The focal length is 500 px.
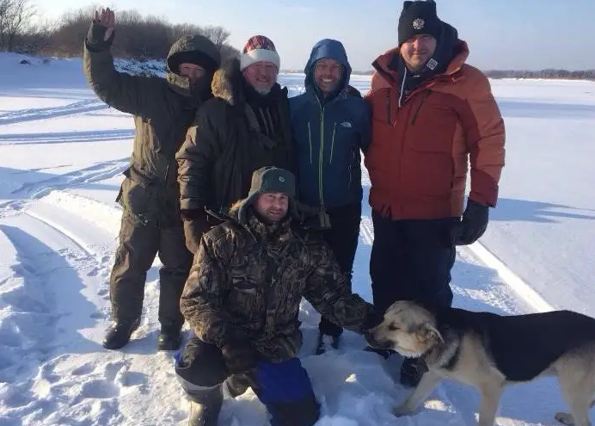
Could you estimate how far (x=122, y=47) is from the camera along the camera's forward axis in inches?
1637

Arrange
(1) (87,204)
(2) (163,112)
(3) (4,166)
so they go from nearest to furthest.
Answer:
1. (2) (163,112)
2. (1) (87,204)
3. (3) (4,166)

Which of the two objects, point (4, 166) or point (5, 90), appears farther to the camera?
point (5, 90)

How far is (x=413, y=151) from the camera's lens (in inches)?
116

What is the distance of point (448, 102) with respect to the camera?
283 centimetres

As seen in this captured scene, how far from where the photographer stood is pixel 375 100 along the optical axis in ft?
10.2

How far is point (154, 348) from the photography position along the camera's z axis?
3.47 metres

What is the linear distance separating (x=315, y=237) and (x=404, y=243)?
2.12ft

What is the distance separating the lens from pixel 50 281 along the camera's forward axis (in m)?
4.33

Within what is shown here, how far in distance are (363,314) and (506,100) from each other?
2600 cm

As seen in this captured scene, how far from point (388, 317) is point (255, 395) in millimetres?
926

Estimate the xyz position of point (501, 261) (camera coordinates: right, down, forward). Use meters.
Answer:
(2.00, 0.47, 4.95)

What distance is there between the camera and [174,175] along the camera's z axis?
10.3ft

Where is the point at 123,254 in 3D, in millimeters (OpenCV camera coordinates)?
(-1176, 278, 3374)

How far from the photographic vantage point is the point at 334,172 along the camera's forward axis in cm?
310

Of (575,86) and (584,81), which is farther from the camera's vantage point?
(584,81)

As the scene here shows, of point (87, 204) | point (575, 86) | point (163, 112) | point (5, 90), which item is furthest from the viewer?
point (575, 86)

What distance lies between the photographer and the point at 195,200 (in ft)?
9.37

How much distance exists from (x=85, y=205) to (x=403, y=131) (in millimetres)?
4775

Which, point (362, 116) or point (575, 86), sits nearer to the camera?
point (362, 116)

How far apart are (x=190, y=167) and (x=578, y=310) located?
3.22m

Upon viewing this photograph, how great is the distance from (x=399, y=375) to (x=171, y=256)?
66.1 inches

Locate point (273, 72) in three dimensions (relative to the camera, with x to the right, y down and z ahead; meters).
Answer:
(-0.14, -0.84, 3.01)
